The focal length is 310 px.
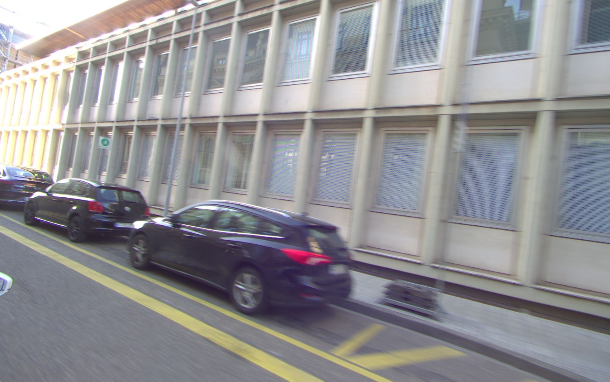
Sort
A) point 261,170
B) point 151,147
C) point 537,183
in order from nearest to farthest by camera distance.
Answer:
1. point 537,183
2. point 261,170
3. point 151,147

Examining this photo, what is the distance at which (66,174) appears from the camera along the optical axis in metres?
19.0

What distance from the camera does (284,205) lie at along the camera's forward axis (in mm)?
10122

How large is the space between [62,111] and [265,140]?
1756cm

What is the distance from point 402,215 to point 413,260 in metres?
1.16

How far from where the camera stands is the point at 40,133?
828 inches

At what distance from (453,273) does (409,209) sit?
70.5 inches

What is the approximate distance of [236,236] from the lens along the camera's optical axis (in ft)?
15.7

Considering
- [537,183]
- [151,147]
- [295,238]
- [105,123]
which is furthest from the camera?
[105,123]

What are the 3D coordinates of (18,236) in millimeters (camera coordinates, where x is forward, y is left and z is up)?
(6980, 6412, -785)

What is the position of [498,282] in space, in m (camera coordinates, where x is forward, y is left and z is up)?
(6.61, -4.05, -1.69)

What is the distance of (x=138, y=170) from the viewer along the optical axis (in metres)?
14.9

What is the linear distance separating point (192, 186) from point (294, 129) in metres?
5.15

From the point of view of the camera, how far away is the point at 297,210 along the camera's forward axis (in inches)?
374

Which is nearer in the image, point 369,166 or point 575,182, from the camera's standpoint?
point 575,182

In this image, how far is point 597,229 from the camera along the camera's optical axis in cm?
617

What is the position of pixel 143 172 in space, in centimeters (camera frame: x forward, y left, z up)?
(1477, 768, 124)

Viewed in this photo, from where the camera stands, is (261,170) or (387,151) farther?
(261,170)

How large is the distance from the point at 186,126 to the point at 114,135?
5737mm

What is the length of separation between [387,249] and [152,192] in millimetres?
10536

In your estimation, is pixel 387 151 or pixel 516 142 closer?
pixel 516 142

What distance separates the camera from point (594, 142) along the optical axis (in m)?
6.35

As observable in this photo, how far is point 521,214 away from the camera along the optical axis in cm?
680
